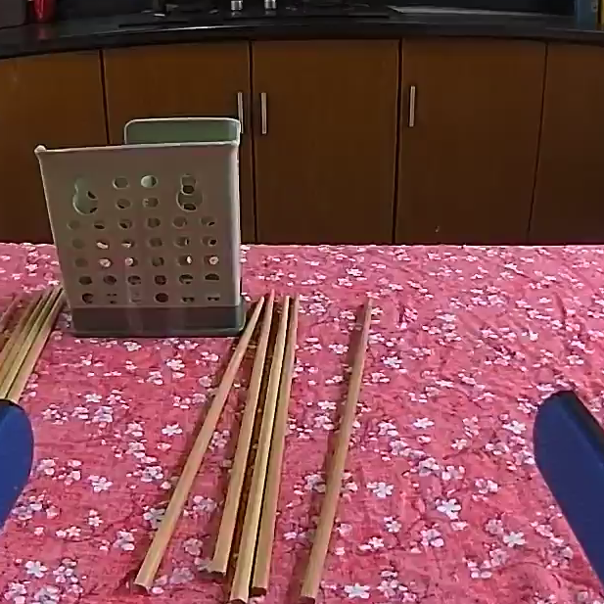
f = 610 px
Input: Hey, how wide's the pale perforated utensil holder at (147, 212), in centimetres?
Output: roughly 12.7 cm
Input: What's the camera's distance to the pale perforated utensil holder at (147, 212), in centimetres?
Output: Depth: 38.3 cm.
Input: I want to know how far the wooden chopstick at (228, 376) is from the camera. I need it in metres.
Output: Roughly 0.371 m from the viewpoint.
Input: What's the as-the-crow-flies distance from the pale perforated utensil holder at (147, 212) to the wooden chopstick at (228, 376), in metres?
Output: My estimate is 0.116 m.
